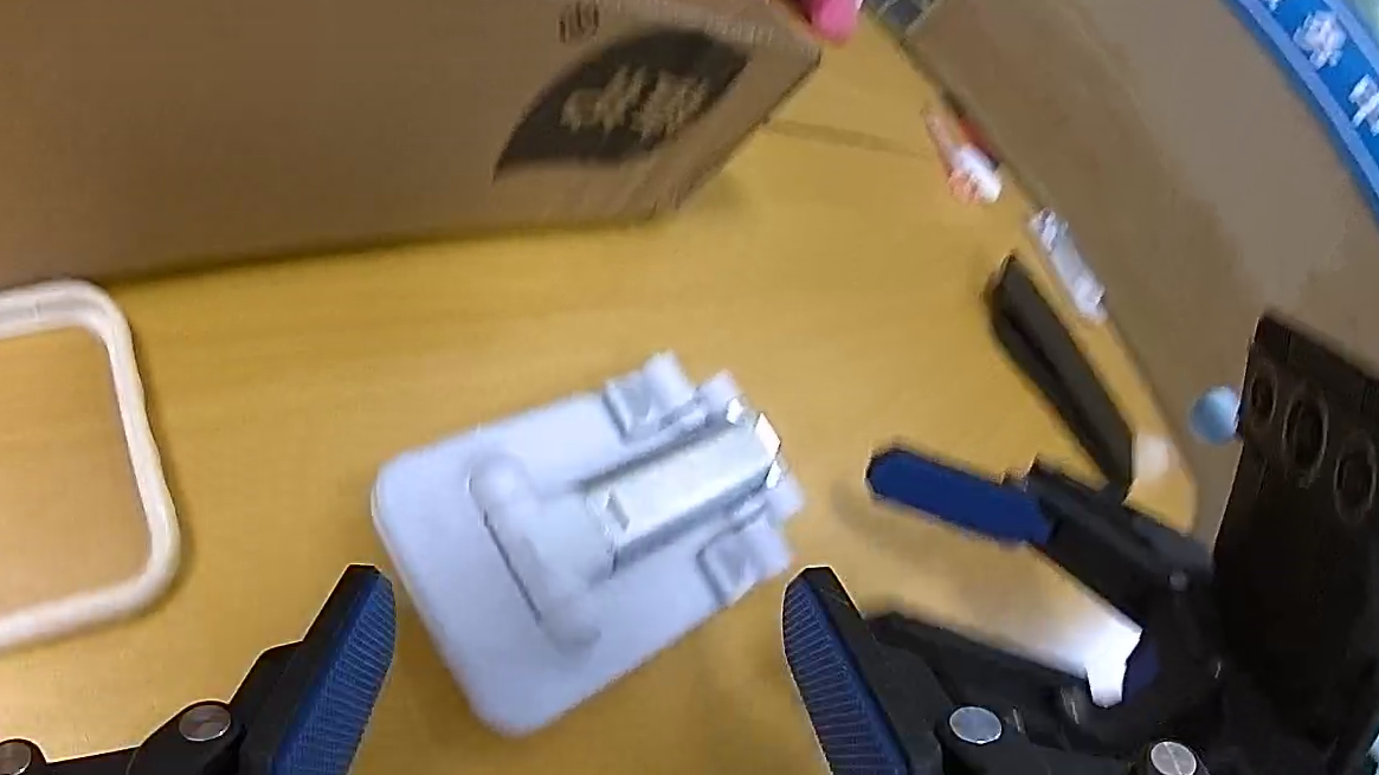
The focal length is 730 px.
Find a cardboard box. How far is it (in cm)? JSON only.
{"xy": [153, 91], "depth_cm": 10.6}
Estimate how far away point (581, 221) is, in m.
0.234
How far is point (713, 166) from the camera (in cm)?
24.0
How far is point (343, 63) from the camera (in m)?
0.125
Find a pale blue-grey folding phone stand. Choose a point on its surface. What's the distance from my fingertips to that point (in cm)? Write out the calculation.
Where the fingertips would meet: at (587, 578), depth ~ 13.1 cm
Pale blue-grey folding phone stand: at (591, 553), depth ~ 14.4 cm
Ahead = object depth - fingertip depth = 14.4 - 13.1 = 1.3 cm
Right of the fingertips ~ 0.1 cm
Down from the fingertips ~ -0.2 cm
Straight-line distance = sqrt(ahead**2 + right**2 + down**2) = sqrt(1.3**2 + 0.1**2 + (-0.2)**2) = 1.3 cm
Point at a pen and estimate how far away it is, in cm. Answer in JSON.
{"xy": [964, 156], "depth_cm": 50.6}
